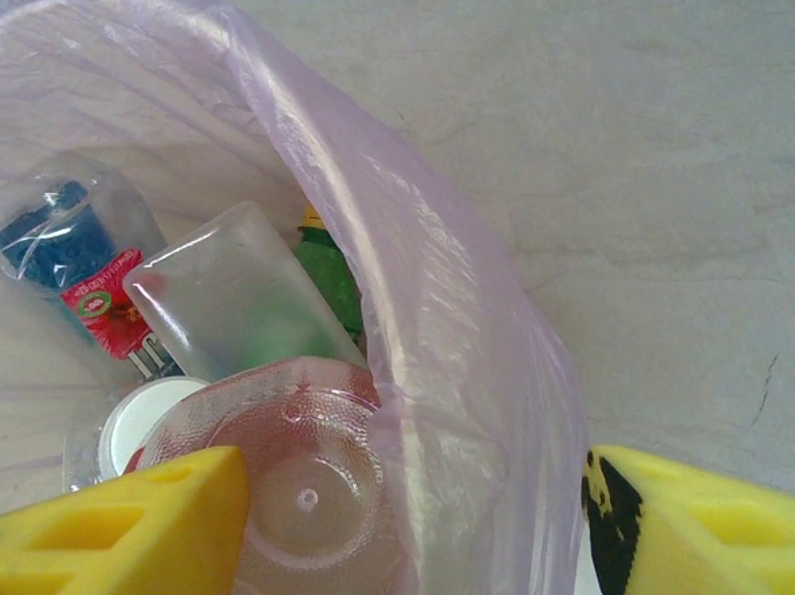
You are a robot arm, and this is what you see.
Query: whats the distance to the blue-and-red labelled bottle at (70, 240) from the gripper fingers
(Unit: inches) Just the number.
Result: 7.3
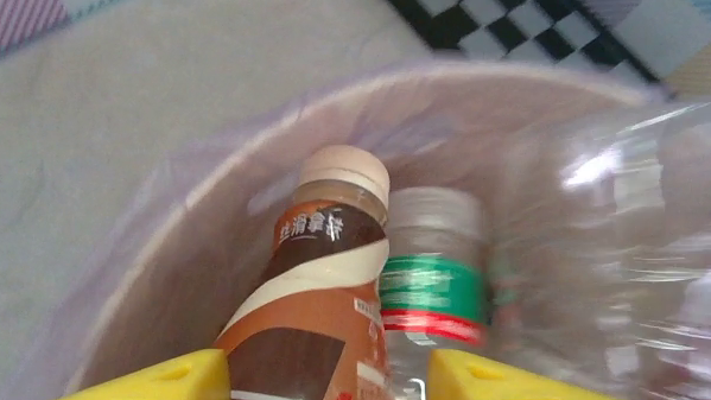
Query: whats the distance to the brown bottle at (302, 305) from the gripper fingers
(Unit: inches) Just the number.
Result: 0.7
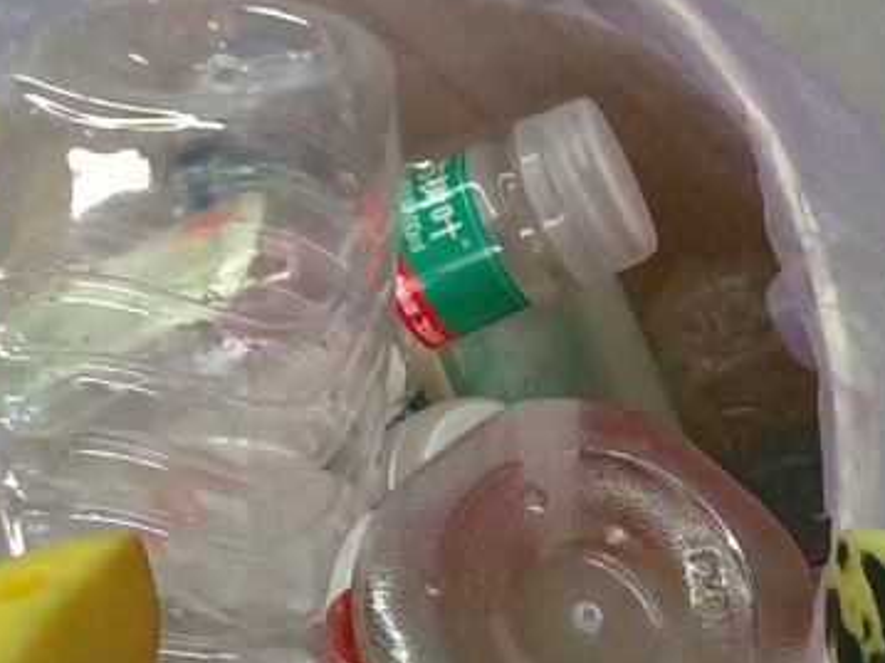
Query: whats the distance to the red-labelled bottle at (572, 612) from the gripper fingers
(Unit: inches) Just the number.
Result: 2.2
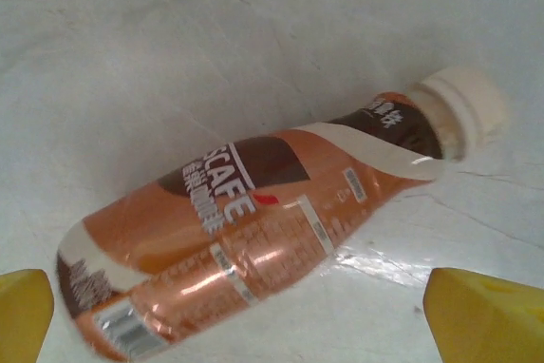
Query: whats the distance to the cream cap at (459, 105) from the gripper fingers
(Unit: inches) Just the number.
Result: 3.9
